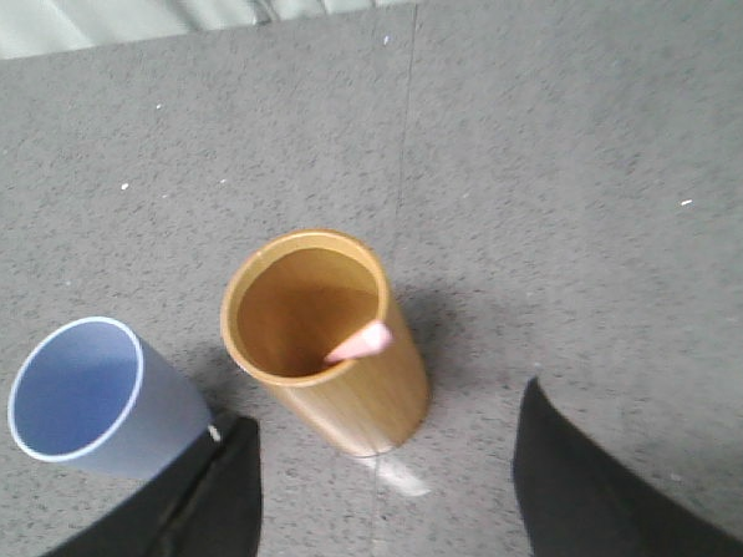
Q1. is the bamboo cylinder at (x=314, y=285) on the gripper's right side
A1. No

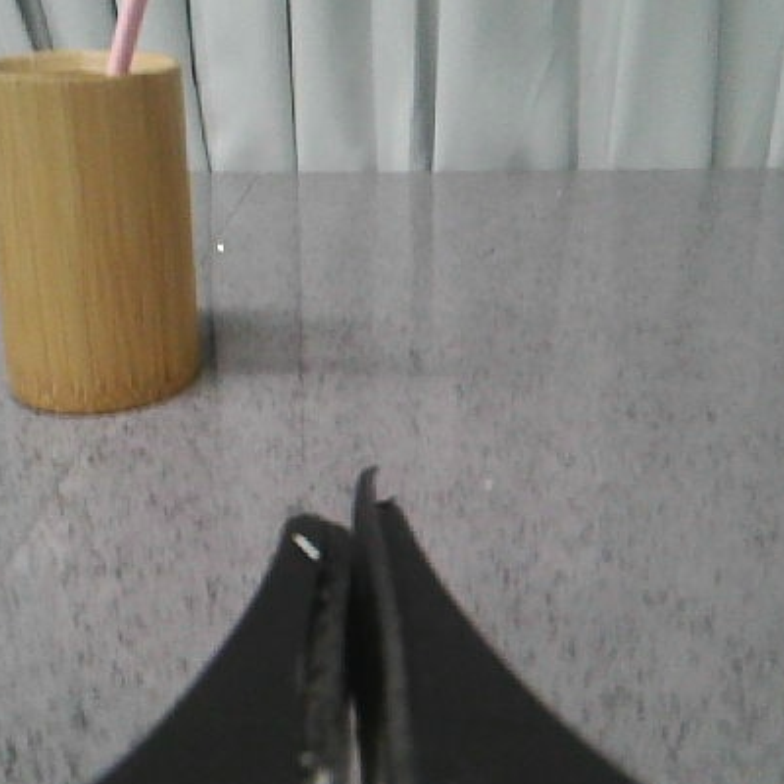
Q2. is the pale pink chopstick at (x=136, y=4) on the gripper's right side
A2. No

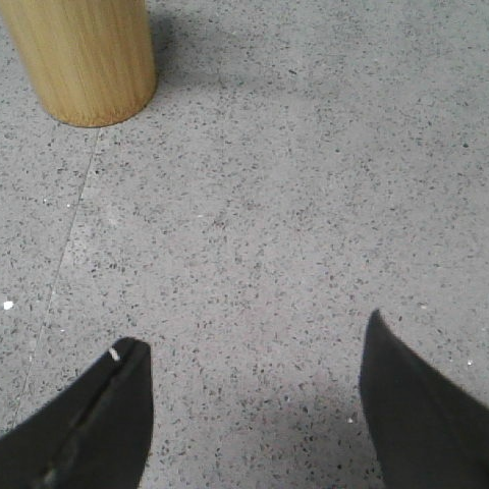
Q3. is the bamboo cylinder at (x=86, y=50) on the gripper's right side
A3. No

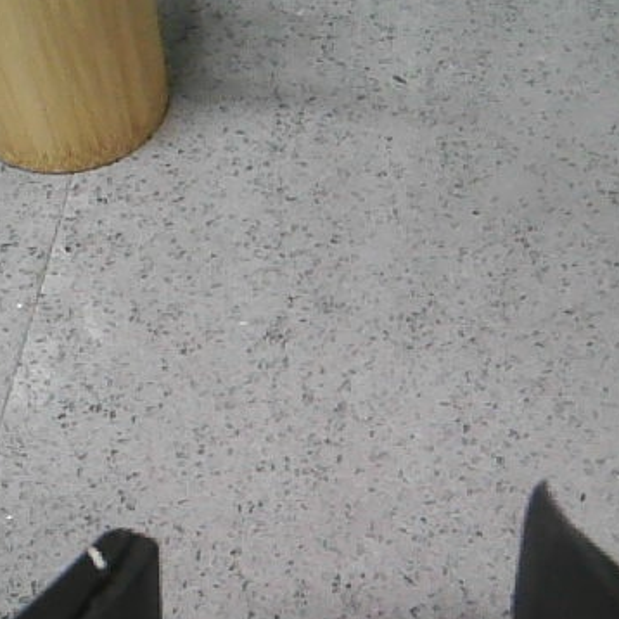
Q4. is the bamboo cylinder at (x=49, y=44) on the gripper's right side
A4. No

